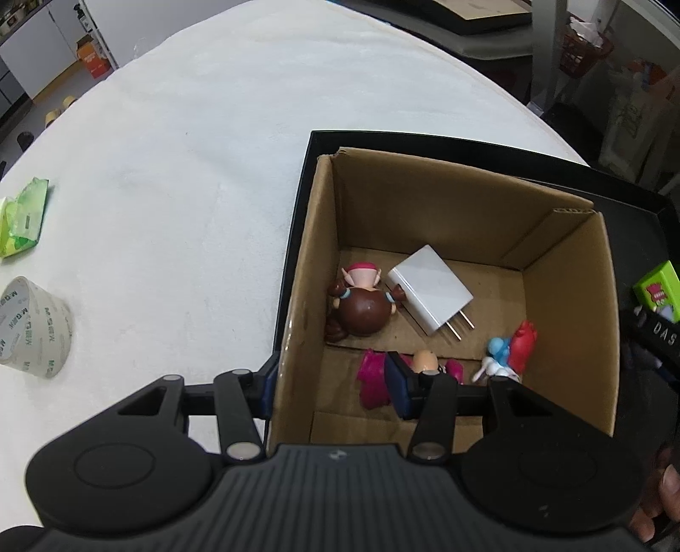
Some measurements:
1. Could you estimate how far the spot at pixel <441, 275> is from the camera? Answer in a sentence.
The spot at pixel <441, 275> appears at a camera distance of 17.9 centimeters.
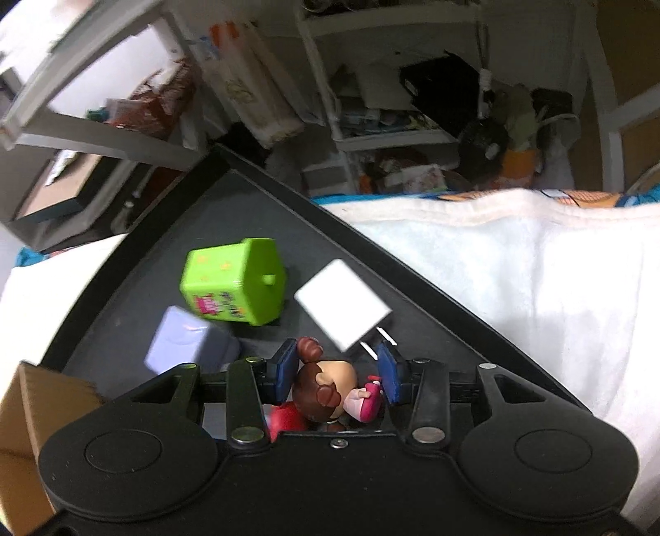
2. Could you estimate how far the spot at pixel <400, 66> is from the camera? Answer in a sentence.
The spot at pixel <400, 66> appears at a camera distance of 51.3 centimeters.
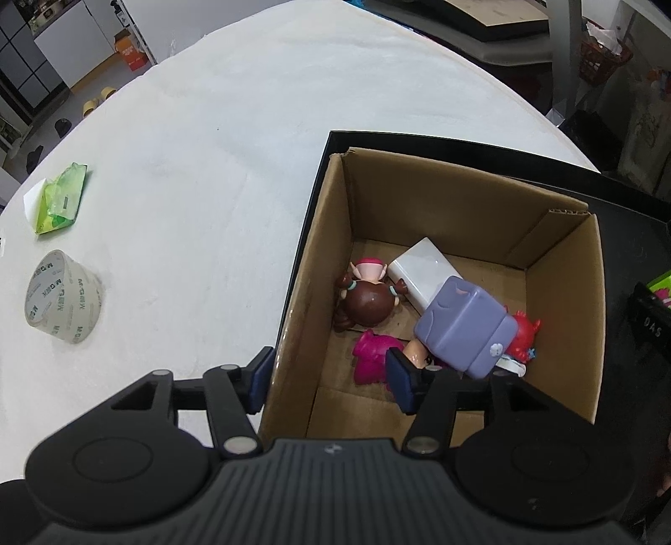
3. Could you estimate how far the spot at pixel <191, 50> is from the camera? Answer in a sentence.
The spot at pixel <191, 50> appears at a camera distance of 40.6 centimeters.
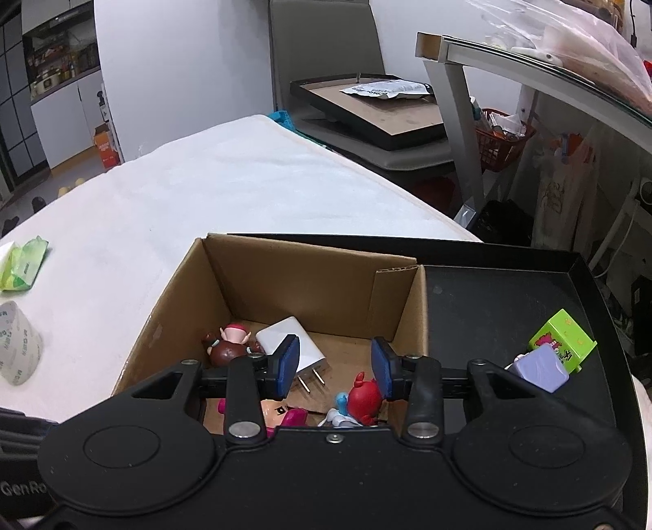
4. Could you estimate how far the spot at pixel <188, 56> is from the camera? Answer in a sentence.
The spot at pixel <188, 56> appears at a camera distance of 104.7 centimeters.
